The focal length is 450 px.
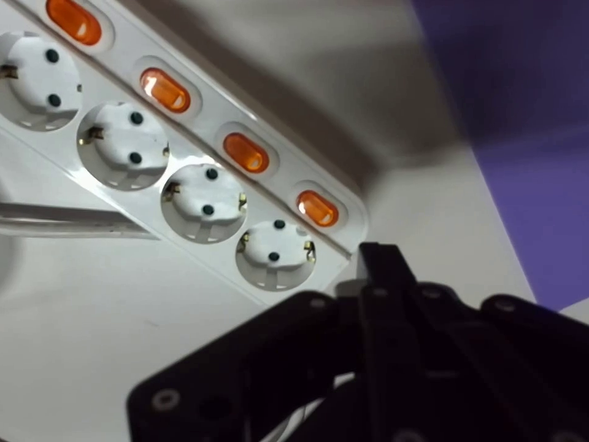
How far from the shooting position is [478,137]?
23.4 centimetres

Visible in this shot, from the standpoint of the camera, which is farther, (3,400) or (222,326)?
(3,400)

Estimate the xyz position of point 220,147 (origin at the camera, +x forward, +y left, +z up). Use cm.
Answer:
(19.7, 3.2, 3.2)

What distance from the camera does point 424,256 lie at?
0.262 meters

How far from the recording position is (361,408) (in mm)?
86

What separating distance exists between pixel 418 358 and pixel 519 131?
0.184 metres

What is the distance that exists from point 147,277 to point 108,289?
25mm

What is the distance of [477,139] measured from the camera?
0.234 meters

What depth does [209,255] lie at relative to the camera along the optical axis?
8.48 inches

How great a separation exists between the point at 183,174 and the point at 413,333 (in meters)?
0.147

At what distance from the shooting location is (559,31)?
214 mm

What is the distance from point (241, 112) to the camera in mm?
192

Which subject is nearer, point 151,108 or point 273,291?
point 151,108

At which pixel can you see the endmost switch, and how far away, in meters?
(318, 207), 0.207 meters

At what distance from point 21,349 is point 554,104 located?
338 millimetres

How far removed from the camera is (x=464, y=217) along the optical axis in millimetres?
252

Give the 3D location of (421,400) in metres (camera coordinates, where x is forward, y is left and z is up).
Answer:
(0.077, -0.022, -0.031)
